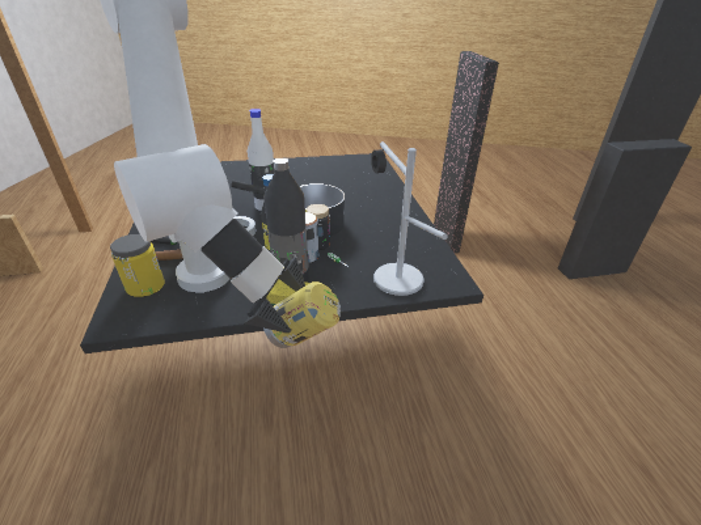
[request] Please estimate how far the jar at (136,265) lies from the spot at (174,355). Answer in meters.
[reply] Somewhere around 0.900 metres.
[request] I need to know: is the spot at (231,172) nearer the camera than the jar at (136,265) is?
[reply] nope
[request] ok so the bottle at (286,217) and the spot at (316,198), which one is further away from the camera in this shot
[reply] Farther: the spot at (316,198)
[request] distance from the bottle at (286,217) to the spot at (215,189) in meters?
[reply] Close to 0.384 metres.
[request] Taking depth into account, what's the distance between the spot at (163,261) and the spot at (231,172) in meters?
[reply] 0.600 metres or so.
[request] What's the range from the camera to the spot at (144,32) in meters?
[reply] The spot at (144,32) sits about 0.596 metres away.
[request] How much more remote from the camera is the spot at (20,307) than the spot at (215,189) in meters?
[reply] It's 1.429 metres farther away.
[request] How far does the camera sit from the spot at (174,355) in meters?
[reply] That's 1.705 metres.
